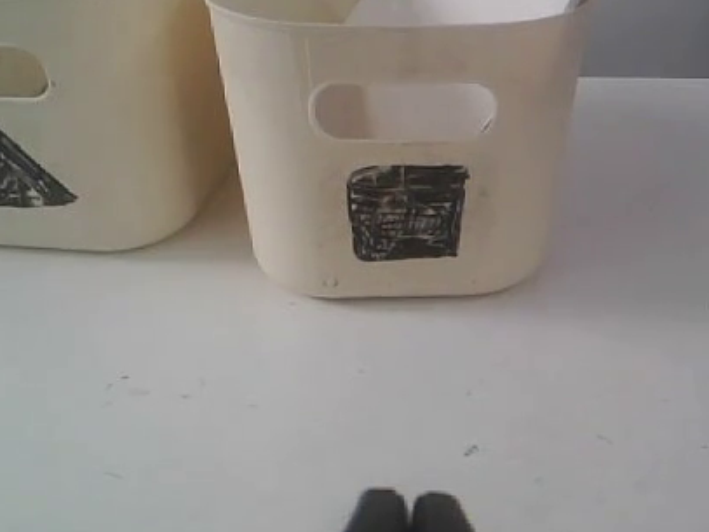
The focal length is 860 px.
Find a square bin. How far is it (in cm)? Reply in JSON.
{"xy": [401, 182], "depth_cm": 39.5}
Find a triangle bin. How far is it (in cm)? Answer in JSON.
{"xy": [28, 131], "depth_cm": 42.4}
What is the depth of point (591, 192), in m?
0.523
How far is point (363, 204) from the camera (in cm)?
40.4
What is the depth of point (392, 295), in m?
0.441
